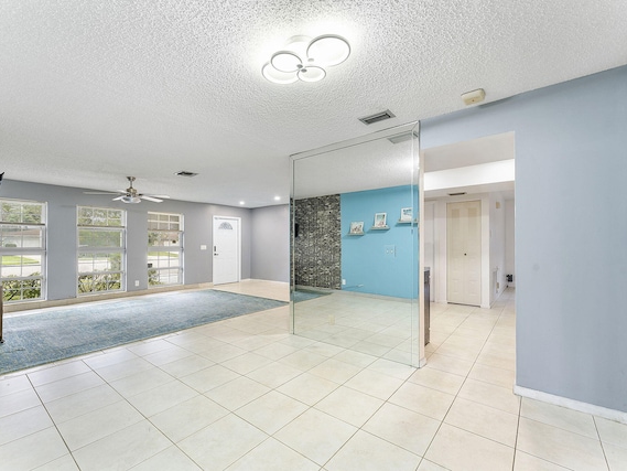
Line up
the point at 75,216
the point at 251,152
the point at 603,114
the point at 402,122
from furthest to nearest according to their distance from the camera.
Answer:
the point at 75,216
the point at 251,152
the point at 402,122
the point at 603,114

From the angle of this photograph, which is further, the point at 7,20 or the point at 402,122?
the point at 402,122

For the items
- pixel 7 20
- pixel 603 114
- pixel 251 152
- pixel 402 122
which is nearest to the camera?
pixel 7 20

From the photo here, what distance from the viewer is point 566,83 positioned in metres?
2.17

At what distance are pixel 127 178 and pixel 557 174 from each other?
628 cm

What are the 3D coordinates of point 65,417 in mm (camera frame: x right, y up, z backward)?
(-1845, -1355, -2161)

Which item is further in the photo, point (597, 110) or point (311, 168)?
point (311, 168)

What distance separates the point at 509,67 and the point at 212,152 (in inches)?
134

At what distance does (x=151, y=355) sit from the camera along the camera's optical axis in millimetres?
3318

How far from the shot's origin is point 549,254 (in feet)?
7.37

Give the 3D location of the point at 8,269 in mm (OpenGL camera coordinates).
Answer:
(-5843, -654, -5581)

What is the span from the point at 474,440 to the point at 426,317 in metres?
1.96

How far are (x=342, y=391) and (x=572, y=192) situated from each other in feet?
8.05

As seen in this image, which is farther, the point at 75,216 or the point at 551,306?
the point at 75,216

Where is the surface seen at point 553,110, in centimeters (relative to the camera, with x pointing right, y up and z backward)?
(193, 100, -223)

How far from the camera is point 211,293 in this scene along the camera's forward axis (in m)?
7.29

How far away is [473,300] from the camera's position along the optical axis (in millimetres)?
5405

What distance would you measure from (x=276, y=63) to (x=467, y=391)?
9.75 feet

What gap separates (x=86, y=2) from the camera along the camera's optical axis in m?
1.45

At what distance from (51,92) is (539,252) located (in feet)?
13.7

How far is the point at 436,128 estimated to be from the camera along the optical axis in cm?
289

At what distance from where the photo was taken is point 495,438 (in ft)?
6.02

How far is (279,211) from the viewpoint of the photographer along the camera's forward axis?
9042 millimetres
